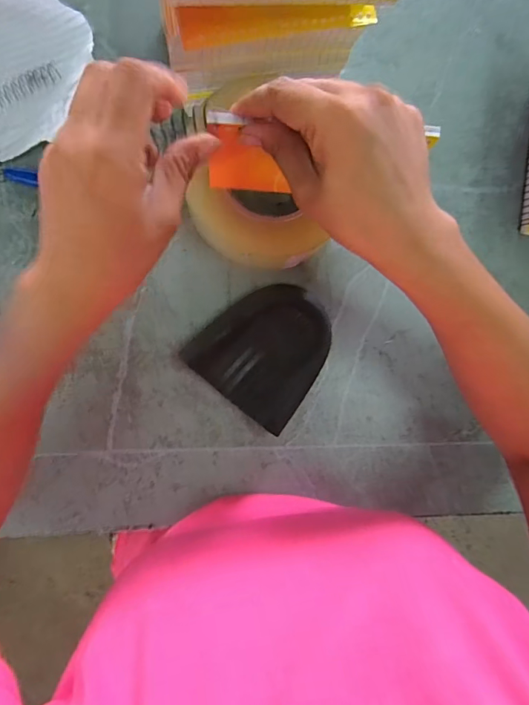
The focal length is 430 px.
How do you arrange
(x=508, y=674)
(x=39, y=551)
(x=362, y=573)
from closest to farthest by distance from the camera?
(x=508, y=674) < (x=362, y=573) < (x=39, y=551)

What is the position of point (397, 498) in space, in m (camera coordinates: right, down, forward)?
(0.115, 0.127, 0.375)

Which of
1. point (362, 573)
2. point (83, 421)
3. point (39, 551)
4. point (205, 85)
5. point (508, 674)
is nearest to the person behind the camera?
point (508, 674)

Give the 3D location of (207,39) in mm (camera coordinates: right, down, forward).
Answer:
(-37, -203, 281)

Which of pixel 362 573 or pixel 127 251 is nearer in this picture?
pixel 127 251

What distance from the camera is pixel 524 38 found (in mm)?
385

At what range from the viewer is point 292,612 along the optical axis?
21.4 centimetres

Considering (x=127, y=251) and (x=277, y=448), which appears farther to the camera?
(x=277, y=448)

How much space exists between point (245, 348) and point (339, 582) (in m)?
0.175

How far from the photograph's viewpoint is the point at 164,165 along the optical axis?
224mm

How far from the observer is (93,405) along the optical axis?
0.354 m

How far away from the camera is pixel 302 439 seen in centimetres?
36.8

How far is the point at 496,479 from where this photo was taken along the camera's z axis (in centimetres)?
37.6

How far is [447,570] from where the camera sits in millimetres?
233

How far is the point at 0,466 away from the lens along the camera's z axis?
258 millimetres

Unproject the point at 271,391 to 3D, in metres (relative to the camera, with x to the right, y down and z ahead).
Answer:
(0.006, 0.031, 0.339)

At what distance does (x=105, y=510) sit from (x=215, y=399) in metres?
0.127

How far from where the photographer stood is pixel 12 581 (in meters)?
1.159

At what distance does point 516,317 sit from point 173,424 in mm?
259

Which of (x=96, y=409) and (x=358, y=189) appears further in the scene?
(x=96, y=409)

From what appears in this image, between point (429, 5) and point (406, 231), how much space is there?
303 mm

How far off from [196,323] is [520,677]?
28.8 centimetres

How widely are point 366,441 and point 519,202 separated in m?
0.252
